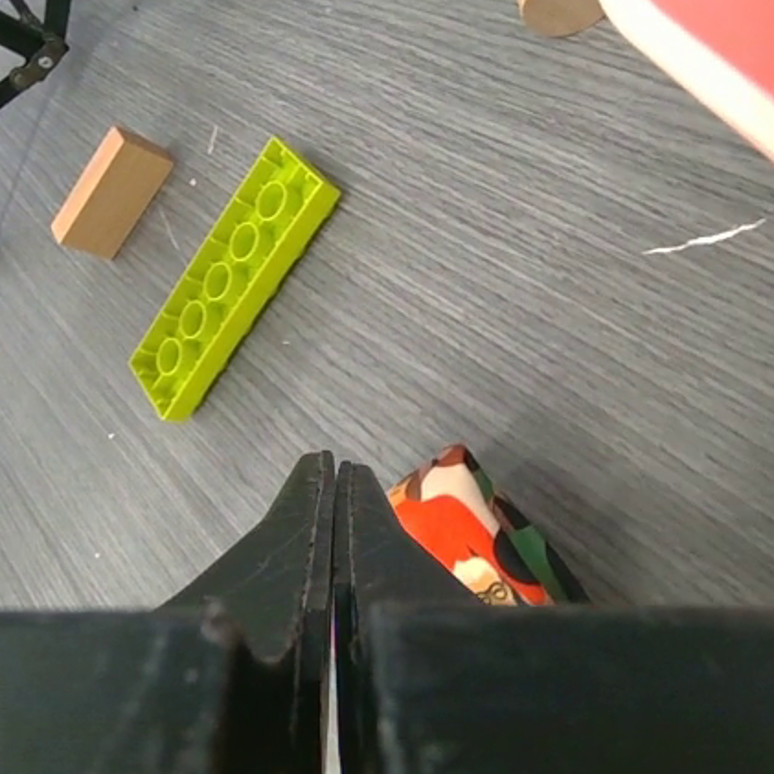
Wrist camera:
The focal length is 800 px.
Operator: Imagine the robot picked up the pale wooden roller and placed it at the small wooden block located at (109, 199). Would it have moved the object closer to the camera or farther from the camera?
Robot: farther
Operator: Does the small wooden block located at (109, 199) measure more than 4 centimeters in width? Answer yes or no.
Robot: no
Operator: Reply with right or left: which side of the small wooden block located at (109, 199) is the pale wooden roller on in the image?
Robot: right
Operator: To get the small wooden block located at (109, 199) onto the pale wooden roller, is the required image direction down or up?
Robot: up
